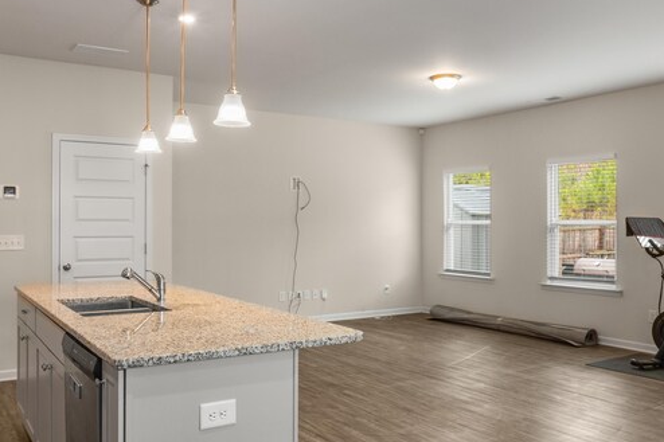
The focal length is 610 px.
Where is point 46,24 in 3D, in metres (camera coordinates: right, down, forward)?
(-1.97, -1.35, 4.19)

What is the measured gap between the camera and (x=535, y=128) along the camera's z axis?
717 centimetres

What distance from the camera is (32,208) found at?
5048 millimetres

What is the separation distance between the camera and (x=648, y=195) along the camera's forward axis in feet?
20.0

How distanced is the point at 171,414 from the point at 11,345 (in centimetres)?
369

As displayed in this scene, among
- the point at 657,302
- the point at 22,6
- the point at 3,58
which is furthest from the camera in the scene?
the point at 657,302

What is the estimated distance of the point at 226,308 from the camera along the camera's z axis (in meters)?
2.99

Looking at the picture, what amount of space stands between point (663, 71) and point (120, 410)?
18.0ft

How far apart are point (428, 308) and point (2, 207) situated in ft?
18.7

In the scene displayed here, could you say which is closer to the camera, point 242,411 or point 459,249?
point 242,411

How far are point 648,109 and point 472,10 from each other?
123 inches

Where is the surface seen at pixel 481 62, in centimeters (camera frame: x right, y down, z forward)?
(126, -133, 516)

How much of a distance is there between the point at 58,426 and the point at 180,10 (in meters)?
2.62

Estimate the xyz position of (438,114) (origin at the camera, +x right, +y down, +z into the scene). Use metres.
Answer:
(1.34, -1.33, 7.67)

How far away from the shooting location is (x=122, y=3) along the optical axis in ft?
12.5

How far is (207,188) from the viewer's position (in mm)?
6925

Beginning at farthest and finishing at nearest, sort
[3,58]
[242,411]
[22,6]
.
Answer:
[3,58], [22,6], [242,411]

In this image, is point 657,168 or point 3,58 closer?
point 3,58

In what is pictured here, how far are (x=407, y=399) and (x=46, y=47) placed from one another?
151 inches

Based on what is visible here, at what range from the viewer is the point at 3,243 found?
4.93 m

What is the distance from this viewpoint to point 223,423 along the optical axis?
2.05 m

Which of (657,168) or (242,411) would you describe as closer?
(242,411)

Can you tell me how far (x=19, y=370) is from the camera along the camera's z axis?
3.63 meters
